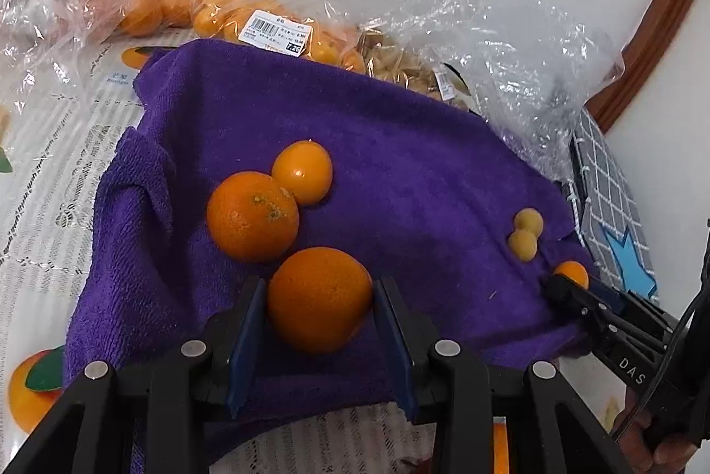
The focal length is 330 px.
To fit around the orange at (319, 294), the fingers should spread 36 millimeters.
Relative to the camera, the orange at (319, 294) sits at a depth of 110 millimeters.
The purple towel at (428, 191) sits 236 millimeters from the camera.
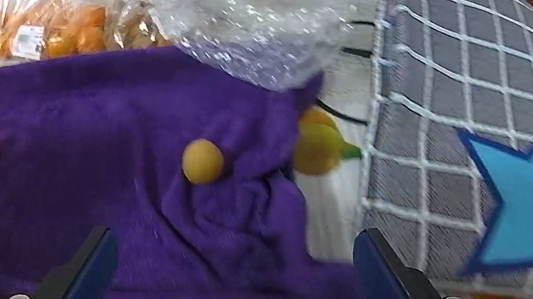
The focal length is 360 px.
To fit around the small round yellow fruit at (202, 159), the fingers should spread 27 millimeters.
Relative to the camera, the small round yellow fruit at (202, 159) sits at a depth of 221 millimeters.
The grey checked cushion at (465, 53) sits 252 millimeters from the camera.
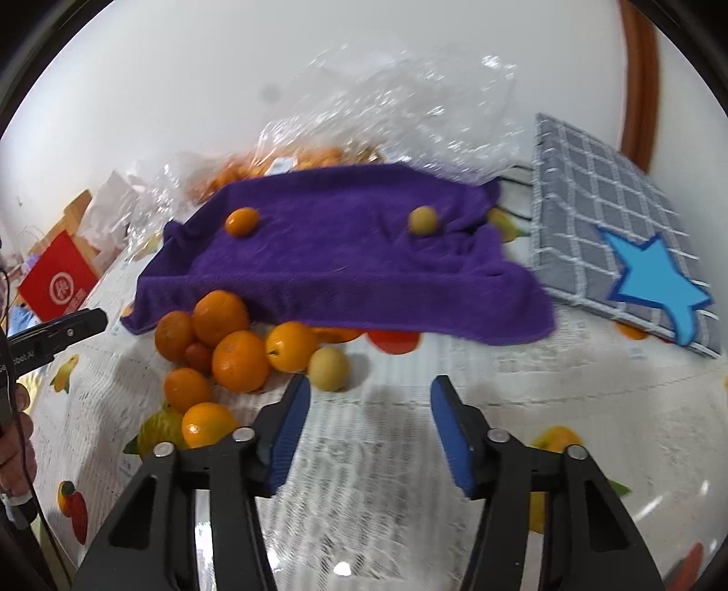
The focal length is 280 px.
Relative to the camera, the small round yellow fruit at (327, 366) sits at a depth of 154 millimeters.
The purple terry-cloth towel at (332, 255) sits 244 millimeters from the camera.
